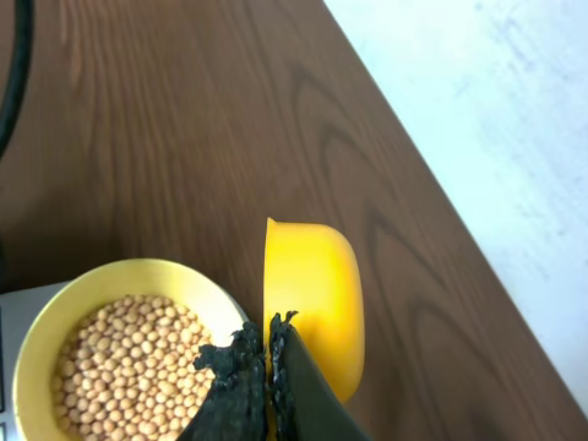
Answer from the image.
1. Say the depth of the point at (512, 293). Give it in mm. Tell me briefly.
410 millimetres or so.
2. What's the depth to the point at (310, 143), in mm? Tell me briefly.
424 millimetres.
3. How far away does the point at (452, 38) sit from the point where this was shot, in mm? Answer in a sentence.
I'd estimate 401 millimetres.
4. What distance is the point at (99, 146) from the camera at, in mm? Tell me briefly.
Maybe 339 millimetres.
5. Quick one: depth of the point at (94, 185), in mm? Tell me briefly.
Roughly 321 millimetres from the viewpoint.
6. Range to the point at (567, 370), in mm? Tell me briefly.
381 millimetres from the camera.
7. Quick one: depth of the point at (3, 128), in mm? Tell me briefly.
About 122 millimetres.
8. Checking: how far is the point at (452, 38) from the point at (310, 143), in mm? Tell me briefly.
Roughly 169 millimetres in a straight line.
